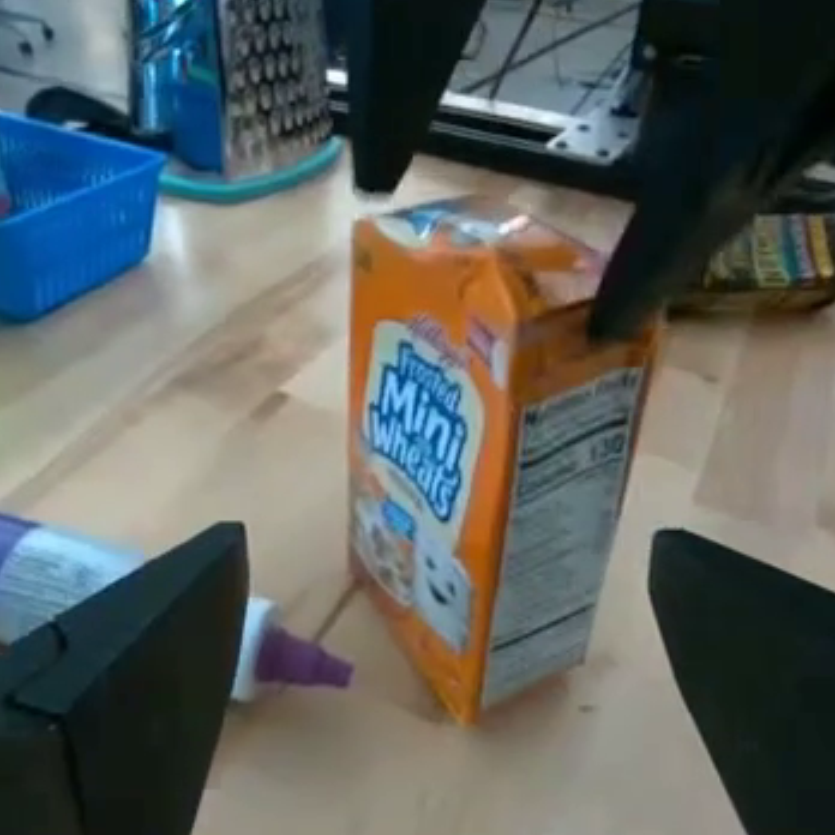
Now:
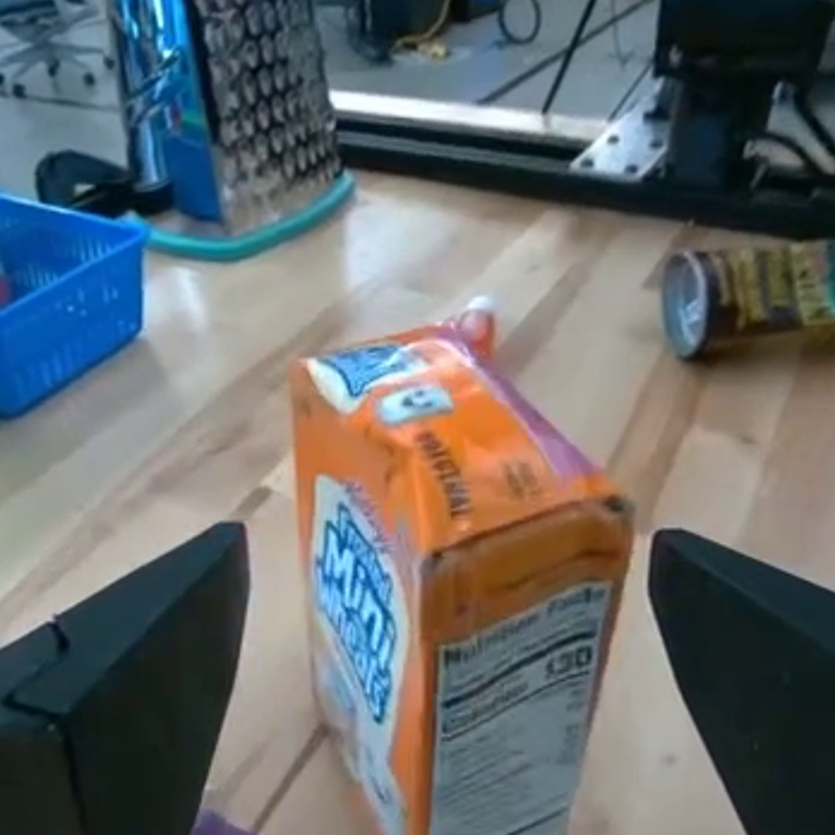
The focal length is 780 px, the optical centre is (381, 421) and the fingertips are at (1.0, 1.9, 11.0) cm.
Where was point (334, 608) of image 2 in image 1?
[392, 441]
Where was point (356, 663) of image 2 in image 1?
[418, 479]
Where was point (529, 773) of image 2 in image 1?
[572, 558]
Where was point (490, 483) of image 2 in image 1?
[558, 275]
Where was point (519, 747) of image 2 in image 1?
[568, 526]
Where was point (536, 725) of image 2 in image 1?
[581, 507]
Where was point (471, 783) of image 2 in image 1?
[531, 557]
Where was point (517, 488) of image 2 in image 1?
[578, 280]
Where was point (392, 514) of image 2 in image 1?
[464, 323]
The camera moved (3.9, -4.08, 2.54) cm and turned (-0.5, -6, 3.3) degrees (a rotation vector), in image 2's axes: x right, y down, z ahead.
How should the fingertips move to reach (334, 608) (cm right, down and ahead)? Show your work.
In image 1: (392, 441)
Lens distortion: small
With the camera's turn undone = (392, 441) rotated by (0.5, 6, -3.3) degrees = (475, 431)
Parallax in y = 431 - 608 = -177 px
Pixels from centre = 431 - 421 = 10 px
Depth = (focal length × move down - pixels from centre × move ahead) / parallax = (780 × (-4.08) - 10 × 2.54) / (-177) = (-3182.4 - 25.4) / (-177) = -3207.8 / (-177) = 18.1 cm
Right of the camera = (x - centre x) × depth / focal length = (334 - 381) × 18.1 / 780 = -1.1 cm
Down from the camera = (y - centre y) × depth / focal length = (608 - 421) × 18.1 / 780 = 4.3 cm
From the fingertips = (right, down, depth) - fingertips = (-1.1, 4.3, 18.1) - (1.0, 1.9, 11.0) = (-2.1, 2.4, 7.1) cm
Between the fingers? no
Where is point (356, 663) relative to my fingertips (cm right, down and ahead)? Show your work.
In image 1: (418, 479)
Lens distortion: small
With the camera's turn undone = (418, 479) rotated by (0.5, 6, -3.3) degrees = (504, 468)
Parallax in y = 468 - 663 = -195 px
Pixels from centre = 468 - 421 = 47 px
Depth = (focal length × move down - pixels from centre × move ahead) / parallax = (780 × (-4.08) - 47 × 2.54) / (-195) = (-3182.4 - 119.38) / (-195) = -3301.78 / (-195) = 16.9 cm
Right of the camera = (x - centre x) × depth / focal length = (356 - 381) × 16.9 / 780 = -0.5 cm
Down from the camera = (y - centre y) × depth / focal length = (663 - 421) × 16.9 / 780 = 5.2 cm
From the fingertips = (right, down, depth) - fingertips = (-0.5, 5.2, 16.9) - (1.0, 1.9, 11.0) = (-1.5, 3.3, 5.9) cm
Between the fingers? no
